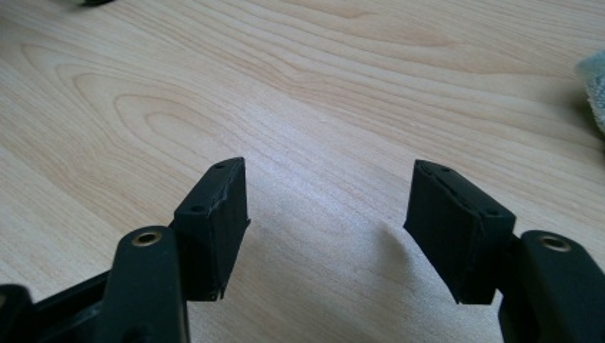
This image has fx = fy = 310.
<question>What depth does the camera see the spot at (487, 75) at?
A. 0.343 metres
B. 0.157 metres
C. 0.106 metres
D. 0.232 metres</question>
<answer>B.</answer>
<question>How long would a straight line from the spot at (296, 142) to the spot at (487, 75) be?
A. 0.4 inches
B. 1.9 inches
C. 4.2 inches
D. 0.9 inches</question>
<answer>C.</answer>
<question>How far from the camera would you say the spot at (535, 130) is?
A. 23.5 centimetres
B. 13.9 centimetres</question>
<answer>B.</answer>
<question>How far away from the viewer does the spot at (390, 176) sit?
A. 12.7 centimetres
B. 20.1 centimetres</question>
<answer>A.</answer>
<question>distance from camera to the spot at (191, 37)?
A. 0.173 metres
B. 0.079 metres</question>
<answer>A.</answer>
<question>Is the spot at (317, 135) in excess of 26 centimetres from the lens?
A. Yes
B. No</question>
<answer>B.</answer>
